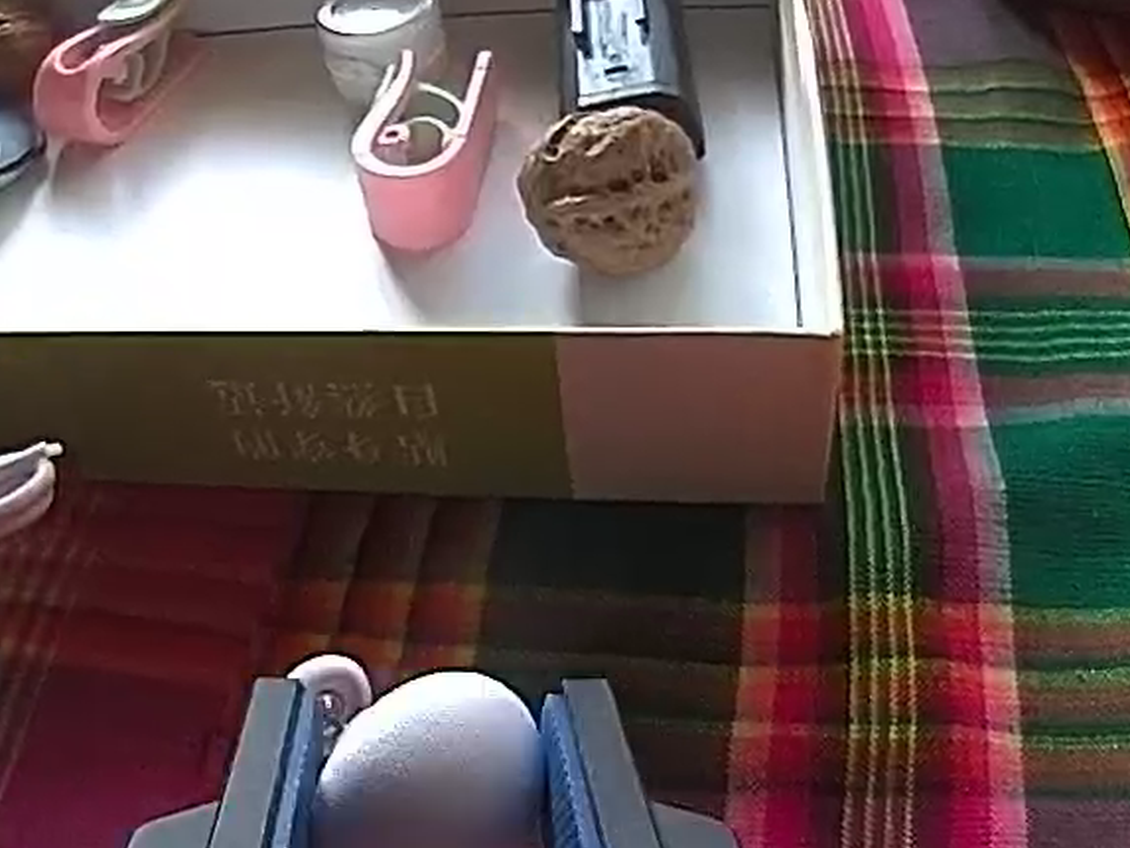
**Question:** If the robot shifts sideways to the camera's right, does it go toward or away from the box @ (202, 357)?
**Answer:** away from

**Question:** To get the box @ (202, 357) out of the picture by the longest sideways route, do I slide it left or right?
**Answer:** right

